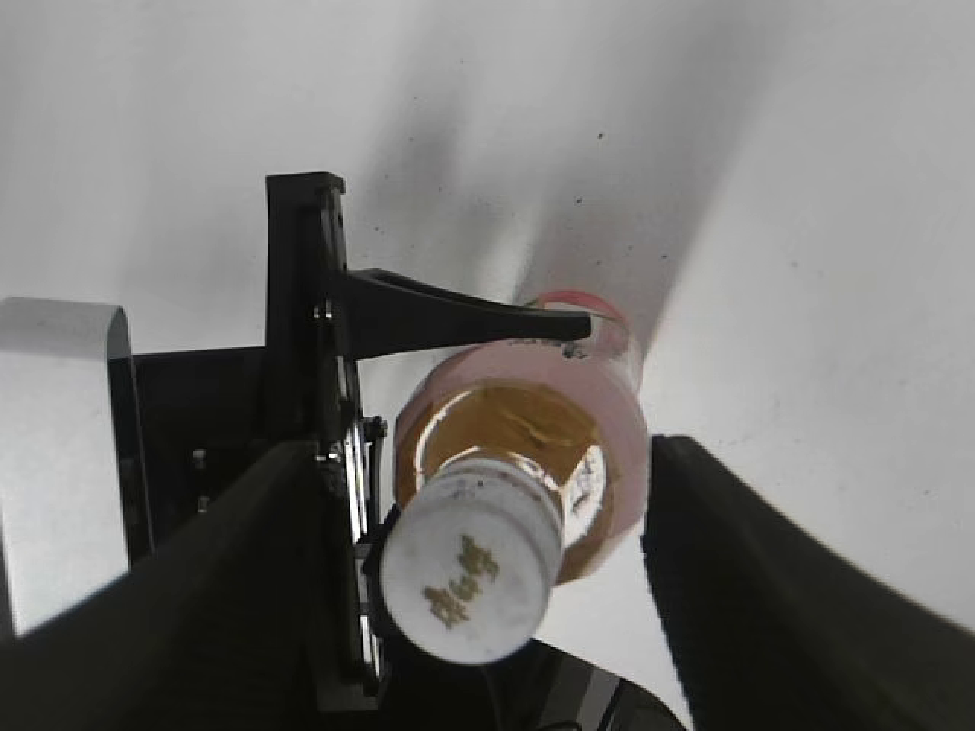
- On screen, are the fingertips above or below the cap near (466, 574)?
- above
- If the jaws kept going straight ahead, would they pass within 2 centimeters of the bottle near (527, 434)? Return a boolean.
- true
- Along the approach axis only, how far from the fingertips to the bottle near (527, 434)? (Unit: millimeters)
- 24 millimeters
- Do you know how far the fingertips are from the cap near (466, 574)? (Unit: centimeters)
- 1.3 centimeters
